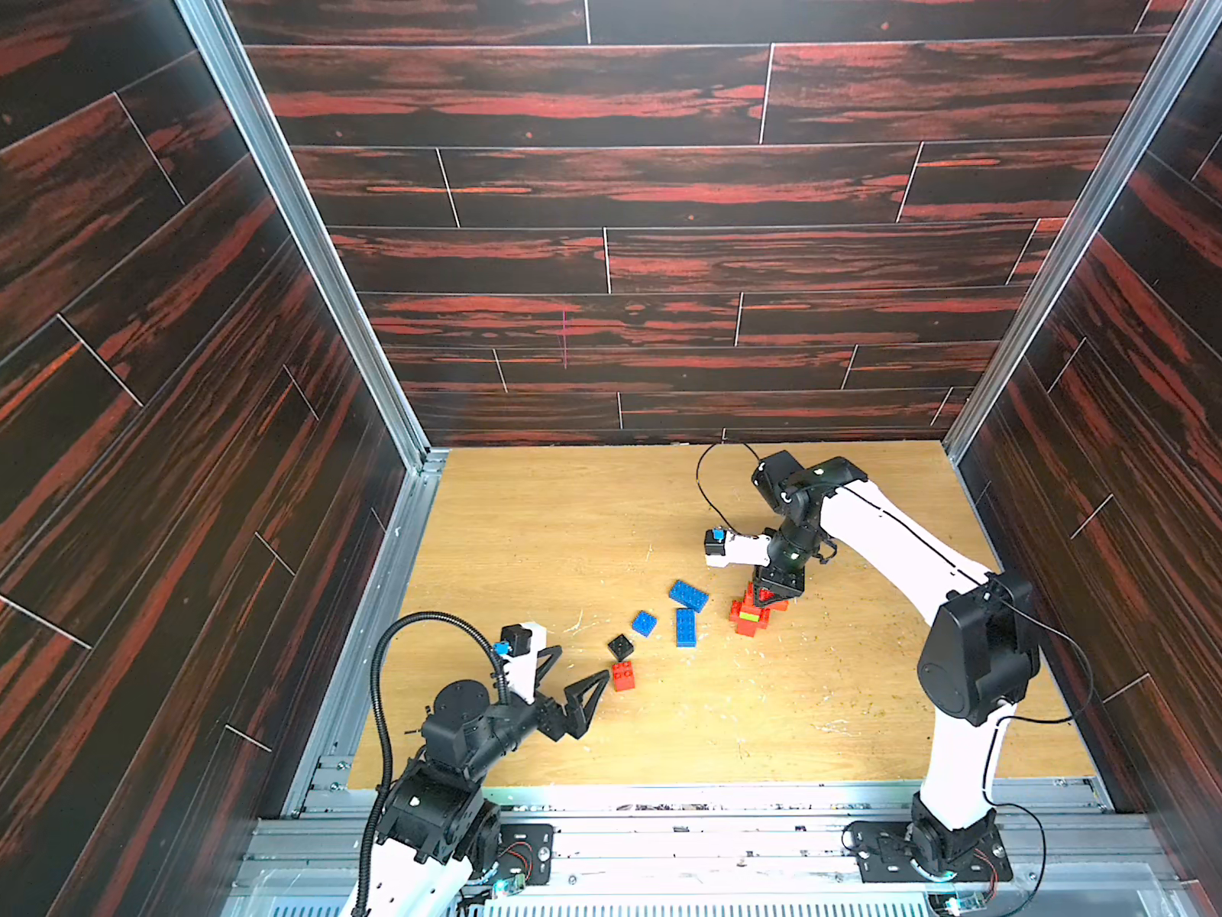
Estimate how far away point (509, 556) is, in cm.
106.2
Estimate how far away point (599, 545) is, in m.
1.085
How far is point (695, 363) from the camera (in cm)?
106.3
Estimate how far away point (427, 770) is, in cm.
61.4
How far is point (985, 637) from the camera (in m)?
0.496
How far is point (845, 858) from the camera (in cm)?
76.0
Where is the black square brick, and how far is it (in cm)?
(621, 646), 92.4 cm
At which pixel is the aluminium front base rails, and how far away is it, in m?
(620, 847), 0.765 m
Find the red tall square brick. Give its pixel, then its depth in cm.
(624, 674), 87.8 cm
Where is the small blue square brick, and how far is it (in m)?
(642, 623), 0.954 m
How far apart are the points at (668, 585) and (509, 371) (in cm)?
51.0
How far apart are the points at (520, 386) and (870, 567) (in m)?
0.780
